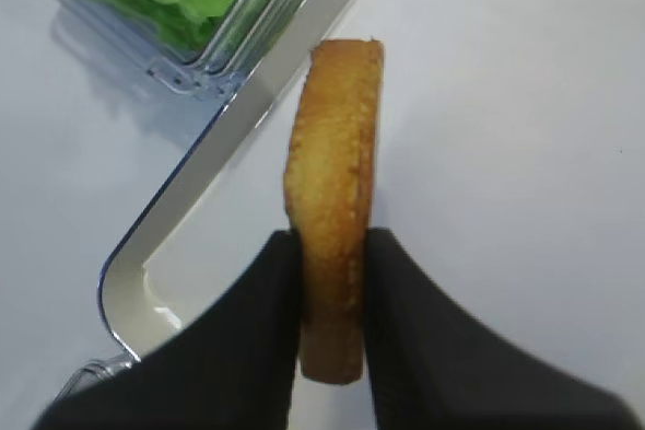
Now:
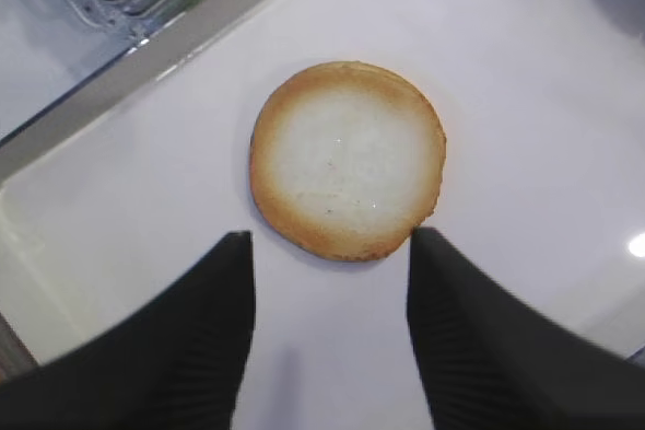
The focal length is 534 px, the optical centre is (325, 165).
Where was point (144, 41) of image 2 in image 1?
[234, 96]
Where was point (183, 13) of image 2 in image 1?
[262, 59]
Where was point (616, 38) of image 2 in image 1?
out of view
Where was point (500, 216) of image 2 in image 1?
out of view
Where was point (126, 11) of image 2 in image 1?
[207, 70]
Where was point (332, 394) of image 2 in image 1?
hidden
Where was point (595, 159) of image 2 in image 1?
out of view
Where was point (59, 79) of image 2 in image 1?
[172, 154]
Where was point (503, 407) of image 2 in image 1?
on the gripper
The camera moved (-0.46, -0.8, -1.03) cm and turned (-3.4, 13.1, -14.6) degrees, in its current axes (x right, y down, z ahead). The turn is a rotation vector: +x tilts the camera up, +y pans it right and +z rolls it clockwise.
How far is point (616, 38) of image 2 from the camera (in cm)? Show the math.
Same point in image 1: out of view, so can't triangulate
Depth by eye ≈ 27.3 cm
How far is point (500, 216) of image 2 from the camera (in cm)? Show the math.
Same point in image 1: out of view, so can't triangulate
Depth by eye ≈ 27.7 cm
